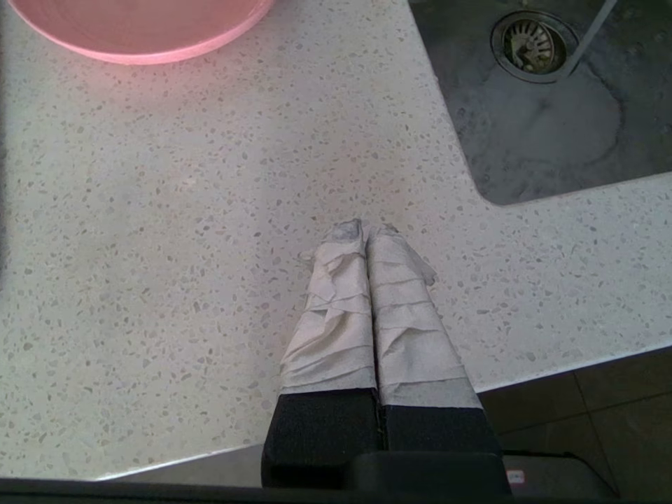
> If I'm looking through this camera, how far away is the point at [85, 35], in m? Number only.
0.300
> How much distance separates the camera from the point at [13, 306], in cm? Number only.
25.0
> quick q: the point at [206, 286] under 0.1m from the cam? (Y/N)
N
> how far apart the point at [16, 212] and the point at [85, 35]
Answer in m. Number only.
0.131
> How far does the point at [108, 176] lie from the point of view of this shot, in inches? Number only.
11.1
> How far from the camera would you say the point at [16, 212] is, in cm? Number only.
26.9
